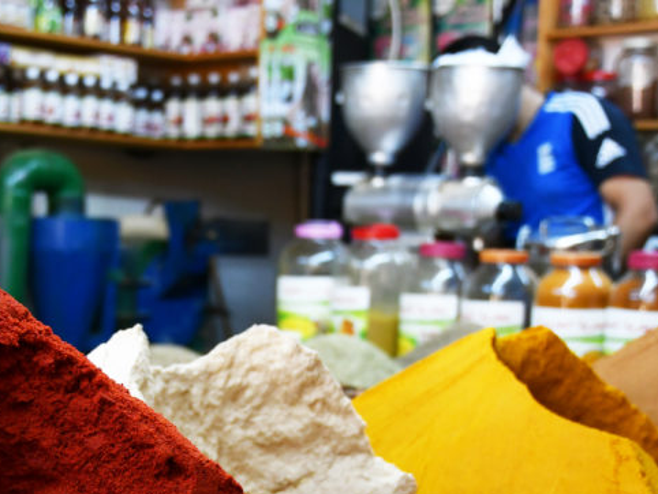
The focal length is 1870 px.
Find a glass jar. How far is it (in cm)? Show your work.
Position in the image: (370, 287)
Endpoints: (363, 339), (377, 224)
Apparent span = sqrt((377 - 363)**2 + (339 - 224)**2) = 116 px
Physical span ~ 22.3 cm
Distance = focal length * physical span / apparent span = 1870 * 22.3 / 116 = 359.5 cm
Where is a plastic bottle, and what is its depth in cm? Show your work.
Position in the image: (309, 279)
Endpoints: (298, 335), (318, 221)
Apparent span = sqrt((318 - 298)**2 + (335 - 221)**2) = 116 px
Physical span ~ 21.9 cm
Distance = focal length * physical span / apparent span = 1870 * 21.9 / 116 = 353.0 cm
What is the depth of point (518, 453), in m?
2.590
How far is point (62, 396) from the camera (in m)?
2.130
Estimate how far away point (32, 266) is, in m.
5.268
